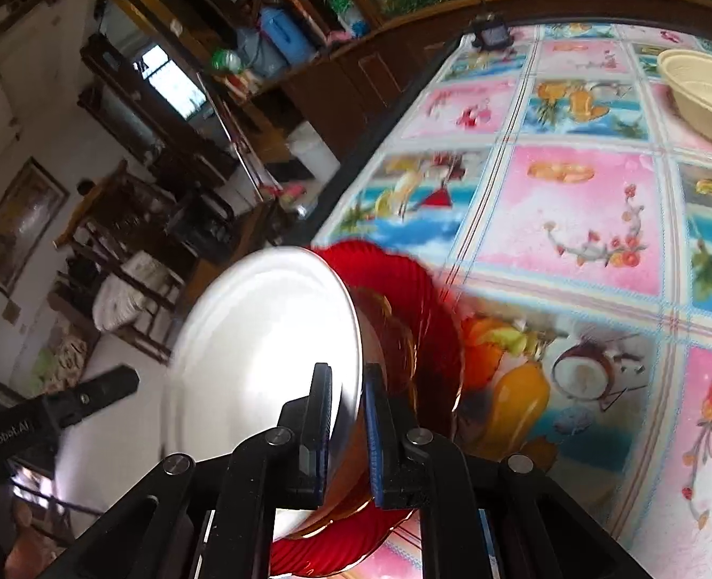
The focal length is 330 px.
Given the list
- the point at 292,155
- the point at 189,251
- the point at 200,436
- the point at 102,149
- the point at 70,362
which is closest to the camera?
the point at 200,436

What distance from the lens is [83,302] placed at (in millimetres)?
3017

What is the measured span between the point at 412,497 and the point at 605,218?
19.9cm

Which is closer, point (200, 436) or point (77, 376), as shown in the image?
point (200, 436)

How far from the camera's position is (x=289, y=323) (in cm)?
17.3

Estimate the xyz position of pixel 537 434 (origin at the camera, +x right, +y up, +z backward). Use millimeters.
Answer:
(86, -67, -127)

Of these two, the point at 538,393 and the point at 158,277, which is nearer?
the point at 538,393

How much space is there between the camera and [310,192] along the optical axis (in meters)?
2.036

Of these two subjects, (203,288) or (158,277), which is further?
(158,277)

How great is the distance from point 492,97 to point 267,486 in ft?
1.292

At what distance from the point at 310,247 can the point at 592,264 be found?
0.782 ft

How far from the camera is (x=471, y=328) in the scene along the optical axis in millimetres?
179

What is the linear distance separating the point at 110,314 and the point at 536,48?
1859mm

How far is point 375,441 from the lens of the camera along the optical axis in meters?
0.078

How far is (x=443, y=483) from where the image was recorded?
6.0 cm

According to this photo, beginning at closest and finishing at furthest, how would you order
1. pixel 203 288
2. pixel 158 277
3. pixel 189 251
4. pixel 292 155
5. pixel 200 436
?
1. pixel 200 436
2. pixel 203 288
3. pixel 189 251
4. pixel 158 277
5. pixel 292 155

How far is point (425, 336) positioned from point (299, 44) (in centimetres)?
164.0

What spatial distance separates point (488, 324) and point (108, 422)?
2.881 m

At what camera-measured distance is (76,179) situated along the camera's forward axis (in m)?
3.125

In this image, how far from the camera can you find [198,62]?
4.978 ft

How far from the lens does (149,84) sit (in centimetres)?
252.5

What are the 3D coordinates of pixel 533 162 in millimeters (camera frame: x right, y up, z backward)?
(141, 100, -219)

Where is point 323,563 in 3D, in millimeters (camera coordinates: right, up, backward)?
(-12, -110, -98)
